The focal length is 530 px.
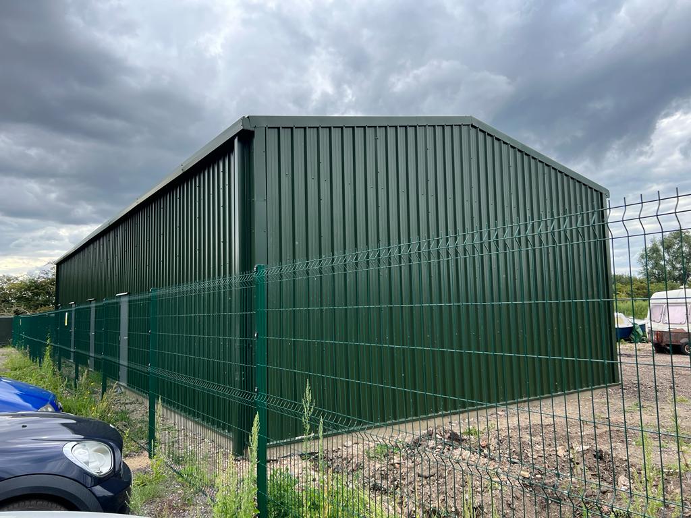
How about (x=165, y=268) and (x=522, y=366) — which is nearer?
(x=522, y=366)

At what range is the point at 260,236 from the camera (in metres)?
7.40

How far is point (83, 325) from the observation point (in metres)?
11.4

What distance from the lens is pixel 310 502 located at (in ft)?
13.1

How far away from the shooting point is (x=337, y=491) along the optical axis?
383cm

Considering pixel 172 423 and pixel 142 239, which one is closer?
pixel 172 423

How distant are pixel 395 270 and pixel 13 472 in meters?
5.60

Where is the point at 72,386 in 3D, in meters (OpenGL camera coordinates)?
(-5.61, -2.63, -10.86)

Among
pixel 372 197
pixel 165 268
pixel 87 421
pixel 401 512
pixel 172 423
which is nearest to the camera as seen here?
pixel 401 512

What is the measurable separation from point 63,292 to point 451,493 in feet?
85.4

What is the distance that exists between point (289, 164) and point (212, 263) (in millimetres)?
2377

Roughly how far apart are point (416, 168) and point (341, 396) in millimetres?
4089

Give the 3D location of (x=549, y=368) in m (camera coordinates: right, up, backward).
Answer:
(1.33, -0.71, -3.44)

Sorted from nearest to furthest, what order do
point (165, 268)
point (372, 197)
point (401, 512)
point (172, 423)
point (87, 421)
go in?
point (401, 512) → point (87, 421) → point (172, 423) → point (372, 197) → point (165, 268)

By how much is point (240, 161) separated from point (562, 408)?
19.4 ft

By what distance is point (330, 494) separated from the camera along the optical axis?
395 cm

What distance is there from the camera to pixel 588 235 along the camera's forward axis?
1077 centimetres

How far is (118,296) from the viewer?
15312 millimetres

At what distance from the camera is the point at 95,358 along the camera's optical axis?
10211 mm

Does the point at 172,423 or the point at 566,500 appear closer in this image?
the point at 566,500

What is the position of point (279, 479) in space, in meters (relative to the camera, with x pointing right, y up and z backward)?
(-0.56, -1.85, -4.43)

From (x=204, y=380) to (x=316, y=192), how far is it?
3404 mm

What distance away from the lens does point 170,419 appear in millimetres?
6406
